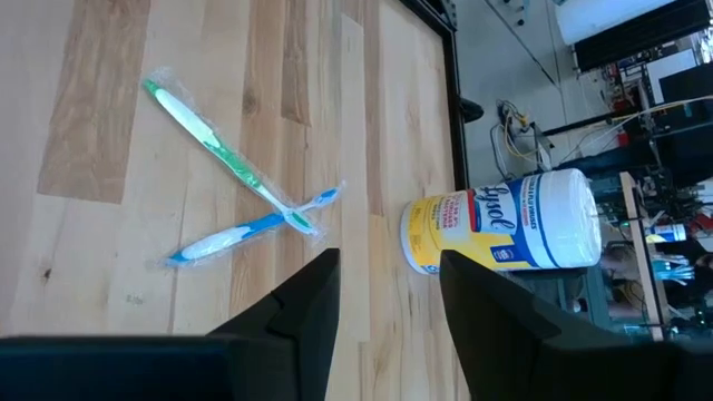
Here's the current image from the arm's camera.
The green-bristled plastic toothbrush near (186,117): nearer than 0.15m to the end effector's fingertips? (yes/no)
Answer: No.
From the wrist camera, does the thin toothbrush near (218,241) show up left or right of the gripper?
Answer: Left.
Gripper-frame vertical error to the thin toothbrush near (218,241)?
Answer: Down: 0.080m.
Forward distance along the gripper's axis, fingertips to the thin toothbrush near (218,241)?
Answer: 0.172m.
